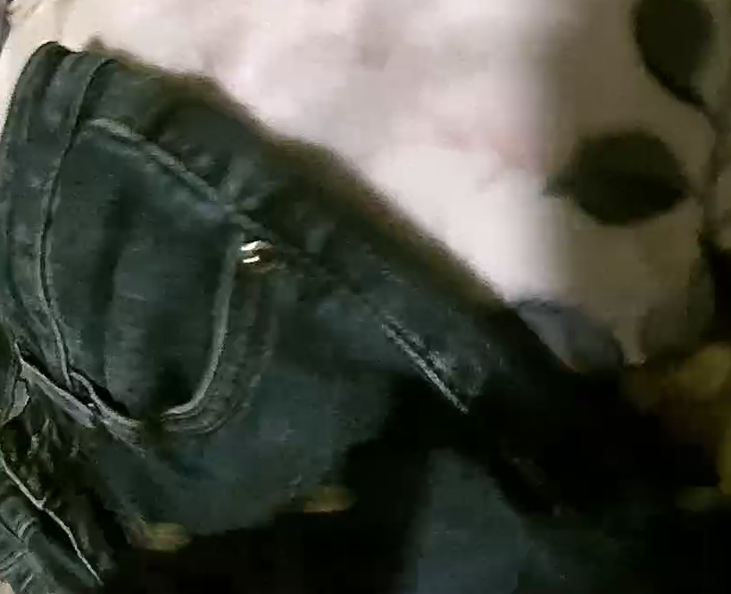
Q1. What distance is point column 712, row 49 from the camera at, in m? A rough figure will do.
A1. around 0.07 m

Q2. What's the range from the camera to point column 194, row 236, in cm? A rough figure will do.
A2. around 13 cm

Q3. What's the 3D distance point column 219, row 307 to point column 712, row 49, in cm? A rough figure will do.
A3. around 12 cm

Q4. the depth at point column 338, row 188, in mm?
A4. around 111 mm

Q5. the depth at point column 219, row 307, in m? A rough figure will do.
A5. around 0.13 m

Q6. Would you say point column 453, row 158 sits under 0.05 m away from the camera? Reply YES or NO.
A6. NO

